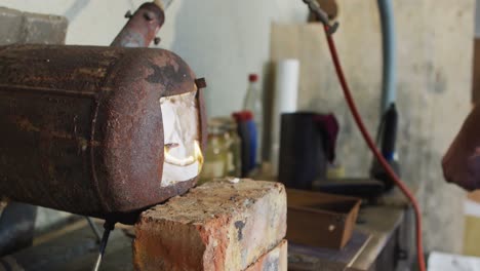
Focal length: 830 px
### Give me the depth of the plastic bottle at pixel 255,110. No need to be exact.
2.9 m

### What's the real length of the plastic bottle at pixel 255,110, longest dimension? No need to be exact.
0.3 m

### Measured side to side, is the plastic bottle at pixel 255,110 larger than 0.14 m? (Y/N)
N

